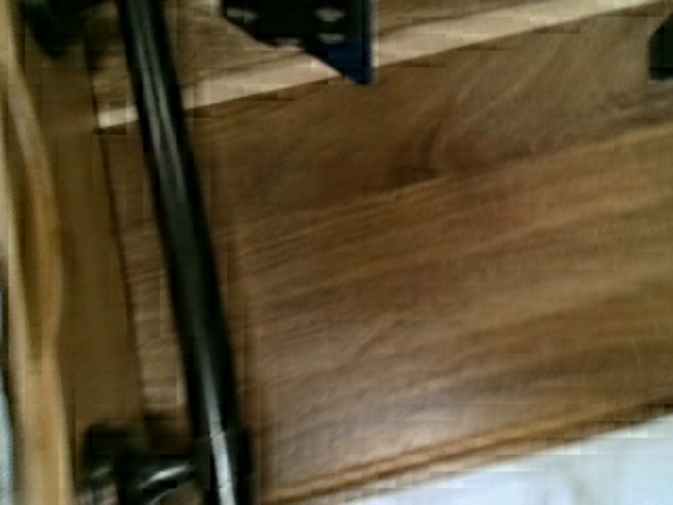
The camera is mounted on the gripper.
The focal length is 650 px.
> The spot at 129,253 further away than the spot at 57,344? Yes or no?
Yes
> Based on this photo, what's the distance between the handle at 181,274 and the spot at 167,150? Use centimetres.
5.8 cm
> For the board at 493,285 and the spot at 167,150, how much farther from the camera is the first? Use centimetres.
4.8 cm
> Estimate how far from the lens the handle at 181,274 is. Use centimetres.
28.4 cm
> Which is the more faraway one, the spot at 421,51 or the spot at 104,297?
The spot at 421,51
> Please estimate how far the board at 493,285 lies from the spot at 57,344. Use centimetres.
21.1 cm
> How far away from the viewer does the spot at 78,74 sit? Use centimetres.
36.2 cm
